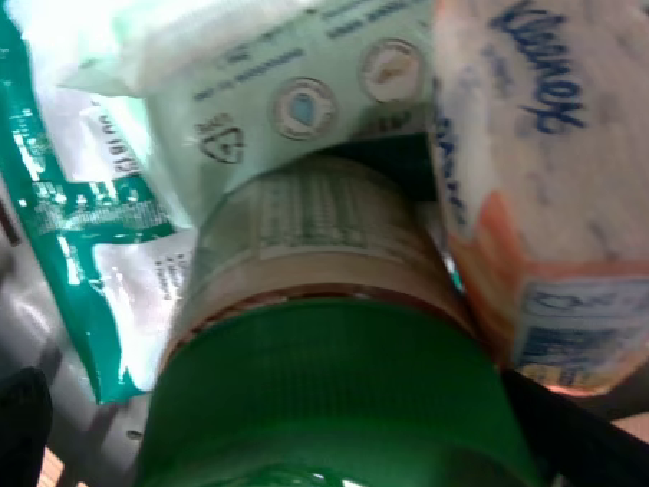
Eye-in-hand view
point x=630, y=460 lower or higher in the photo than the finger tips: Lower.
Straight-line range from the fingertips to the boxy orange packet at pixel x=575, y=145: 71 millimetres.
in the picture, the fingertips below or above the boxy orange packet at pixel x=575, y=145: Below.
